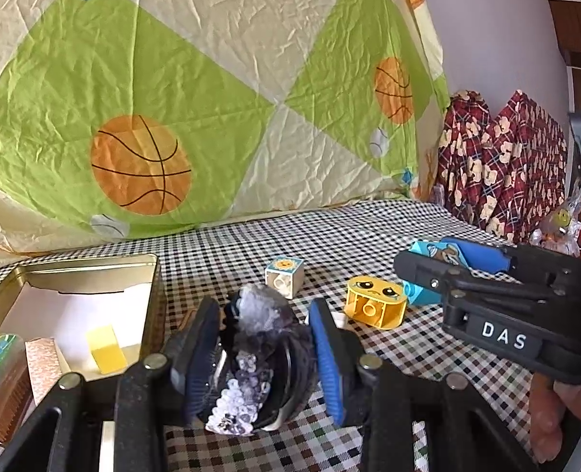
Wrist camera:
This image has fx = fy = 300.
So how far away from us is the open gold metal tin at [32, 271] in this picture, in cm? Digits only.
24.7
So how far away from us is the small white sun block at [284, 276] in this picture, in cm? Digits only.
30.9
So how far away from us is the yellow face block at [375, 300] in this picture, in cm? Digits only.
26.3
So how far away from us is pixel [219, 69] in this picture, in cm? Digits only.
39.8
